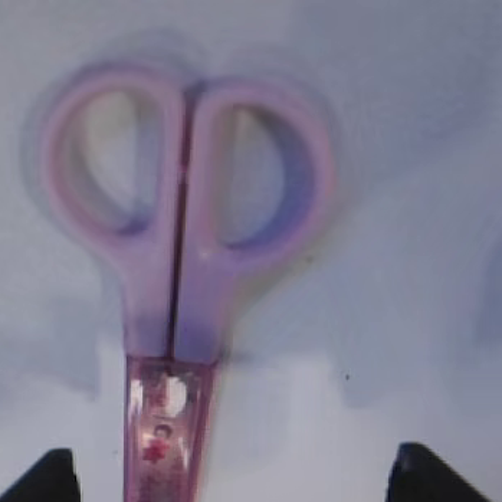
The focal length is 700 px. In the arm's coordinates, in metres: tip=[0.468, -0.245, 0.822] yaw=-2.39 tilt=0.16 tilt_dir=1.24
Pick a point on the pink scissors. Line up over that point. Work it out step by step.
Pink scissors: pixel (174, 308)
Spot straight below the gripper: (247, 368)
Gap right in the image ≈ -0.015 m
Gap up in the image ≈ 0.015 m
Image right, in the arm's axes = (cos(yaw), sin(yaw)) = (cos(-2.39), sin(-2.39)) = (-0.731, -0.683)
Image up, in the arm's axes = (-sin(yaw), cos(yaw)) = (0.683, -0.731)
Move = gap right × image right + gap up × image up = -0.015 × (-0.731, -0.683) + 0.015 × (0.683, -0.731) = (0.021, -0.001) m
Target = tip + move = (0.468, -0.245) + (0.021, -0.001) = (0.489, -0.246) m
Length of the move = √(0.021² + (-0.001)²) = 0.021 m
Lined up already (within 0.02 m)? 0.021 ≥ 0.02, so no
